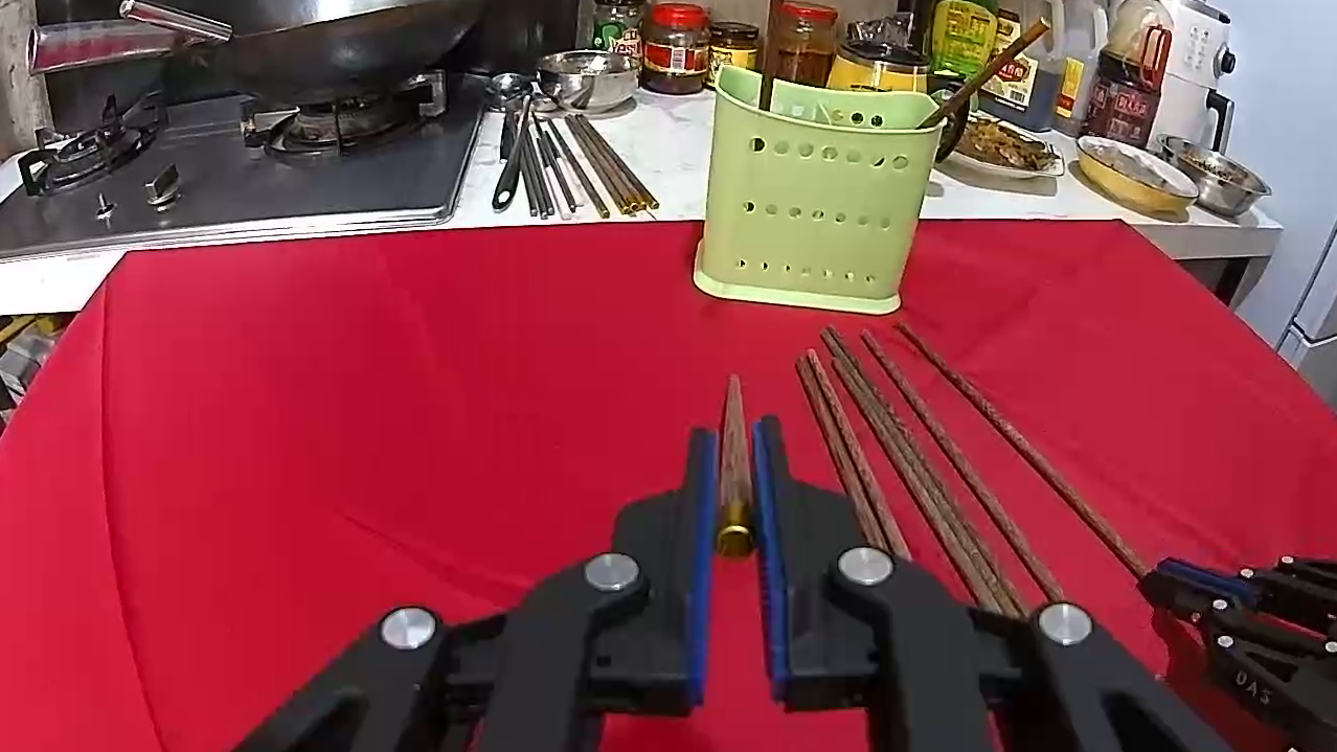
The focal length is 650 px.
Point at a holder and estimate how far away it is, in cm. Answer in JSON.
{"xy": [813, 204], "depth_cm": 38.6}
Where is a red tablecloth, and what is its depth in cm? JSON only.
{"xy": [364, 422], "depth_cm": 29.0}
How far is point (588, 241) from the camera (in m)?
0.462
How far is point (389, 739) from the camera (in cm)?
4.6
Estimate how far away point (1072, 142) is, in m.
0.893
